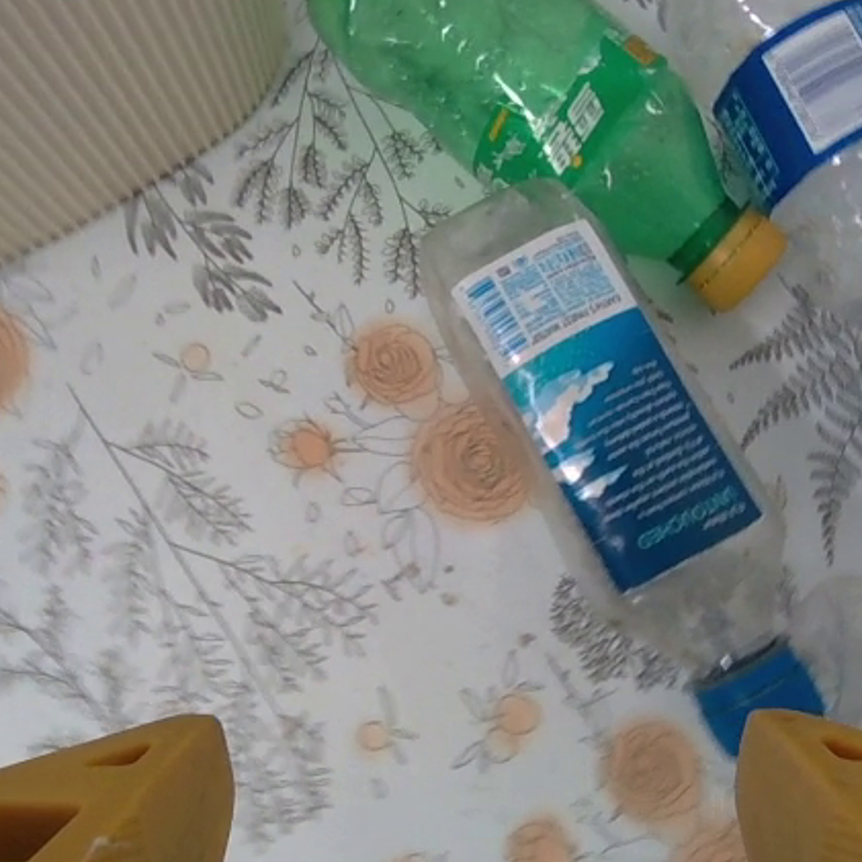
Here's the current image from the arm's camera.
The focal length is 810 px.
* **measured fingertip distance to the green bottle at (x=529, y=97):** 18.5 centimeters
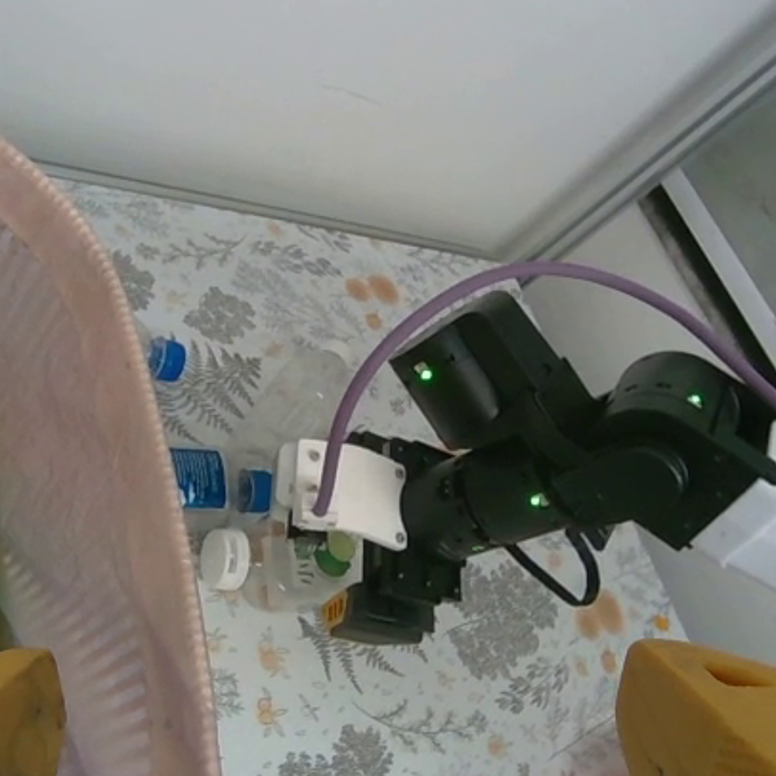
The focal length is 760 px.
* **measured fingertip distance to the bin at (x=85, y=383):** 13.4 centimeters
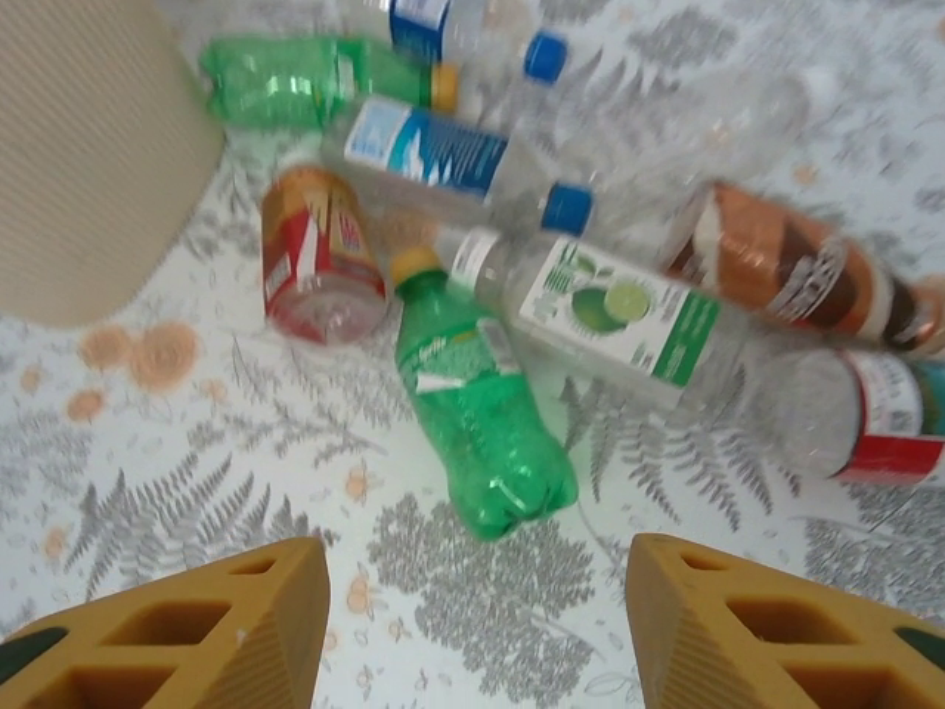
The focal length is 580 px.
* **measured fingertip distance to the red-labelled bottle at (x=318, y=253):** 23.6 centimeters
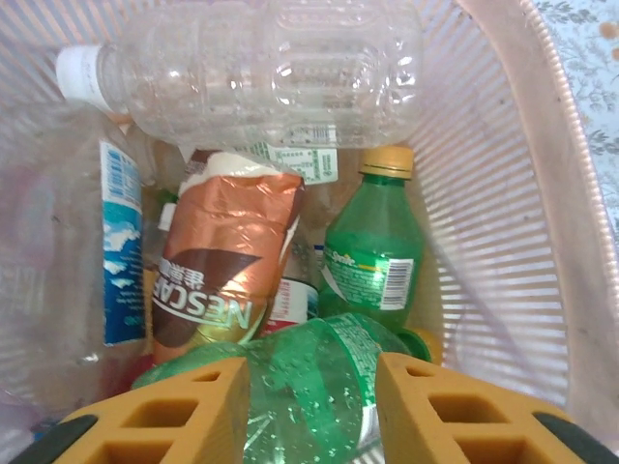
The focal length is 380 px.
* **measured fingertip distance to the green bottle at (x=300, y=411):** 6.2 centimeters
